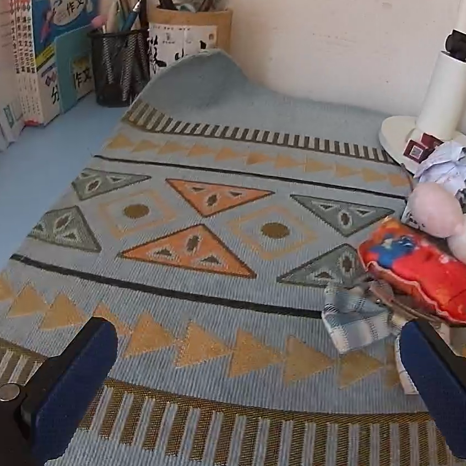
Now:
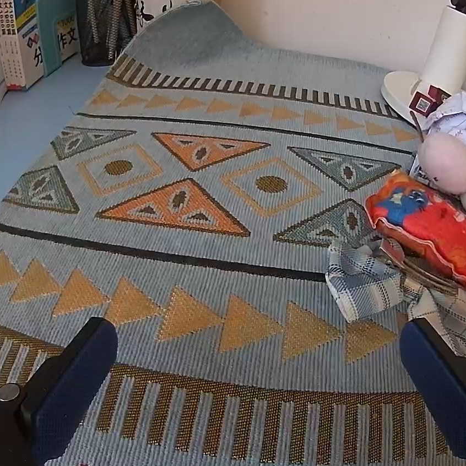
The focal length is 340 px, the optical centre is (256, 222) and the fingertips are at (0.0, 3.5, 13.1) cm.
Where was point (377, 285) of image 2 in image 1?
[366, 321]
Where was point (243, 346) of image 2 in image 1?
[249, 372]
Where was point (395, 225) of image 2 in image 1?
[385, 268]
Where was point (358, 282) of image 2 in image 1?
[350, 319]
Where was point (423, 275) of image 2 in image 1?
[408, 312]
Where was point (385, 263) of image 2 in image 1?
[374, 302]
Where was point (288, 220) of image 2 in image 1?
[290, 263]
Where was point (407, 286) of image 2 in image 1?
[394, 321]
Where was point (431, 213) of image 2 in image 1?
[418, 257]
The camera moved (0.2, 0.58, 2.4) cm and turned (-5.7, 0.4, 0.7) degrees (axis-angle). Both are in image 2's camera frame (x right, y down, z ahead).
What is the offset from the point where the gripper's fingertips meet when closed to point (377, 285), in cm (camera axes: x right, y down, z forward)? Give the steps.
Match in image 1: (366, 321)
Lens distortion: too large to triangulate
Depth ≈ 13.9 cm
Right of the camera ≈ 5.2 cm
Down from the camera ≈ 2.7 cm
Offset = (right, down, depth) − fingertips = (5.2, 2.7, 13.9) − (0.0, 3.5, 13.1) = (5.2, -0.8, 0.8) cm
Between the fingers? no
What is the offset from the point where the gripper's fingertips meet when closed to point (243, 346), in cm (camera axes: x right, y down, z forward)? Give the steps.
Match in image 1: (249, 372)
Lens distortion: too large to triangulate
Depth ≈ 13.6 cm
Right of the camera ≈ -0.6 cm
Down from the camera ≈ 5.2 cm
Offset = (right, down, depth) − fingertips = (-0.6, 5.2, 13.6) − (0.0, 3.5, 13.1) = (-0.6, 1.7, 0.5) cm
Between the fingers? no
